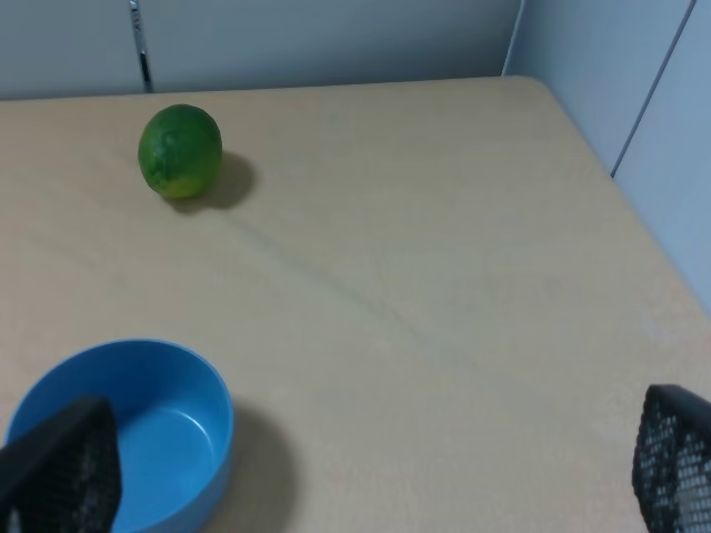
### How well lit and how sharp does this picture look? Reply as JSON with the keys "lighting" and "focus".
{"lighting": "evenly lit with soft shadows", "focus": "slightly soft but clear"}

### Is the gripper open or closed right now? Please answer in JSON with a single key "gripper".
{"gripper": "open"}

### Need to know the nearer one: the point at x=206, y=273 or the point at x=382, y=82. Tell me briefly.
Closer: the point at x=206, y=273

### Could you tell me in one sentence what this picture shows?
A green fruit and a blue bowl sit on a light beige tabletop with pale grey-blue panels behind it, and dark gripper fingers show at the left and right edges.

